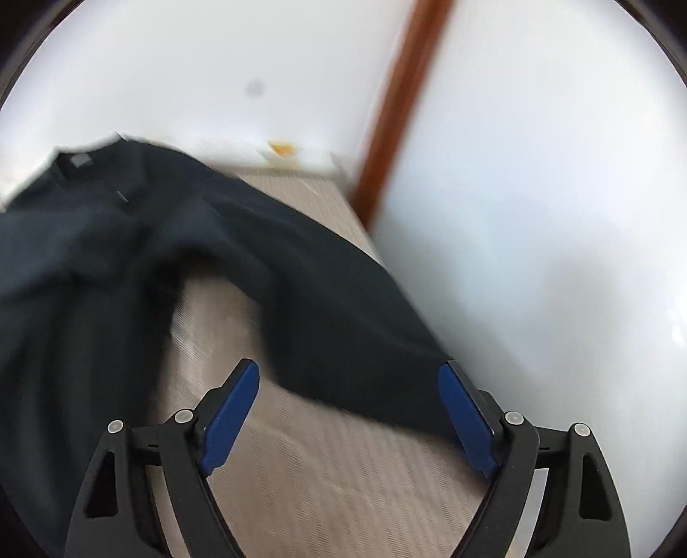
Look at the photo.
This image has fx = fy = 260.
**Question:** From this vantage point, how far off is the white wall near (537,215) (cm)? Round it.
**Answer:** 22 centimetres

**Question:** Find the brown wooden strip. Give the pixel, then the depth in cm.
**Answer:** (399,99), 35 centimetres

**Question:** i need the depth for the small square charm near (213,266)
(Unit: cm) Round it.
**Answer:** small square charm not found

**Question:** Estimate the true distance between the spot at (338,186) and the bed cover near (322,464). (Unit: cm) Round it.
**Answer:** 48 centimetres

**Question:** How far back from the lens is the spot at (538,283) (cm)? Round it.
**Answer:** 23 centimetres

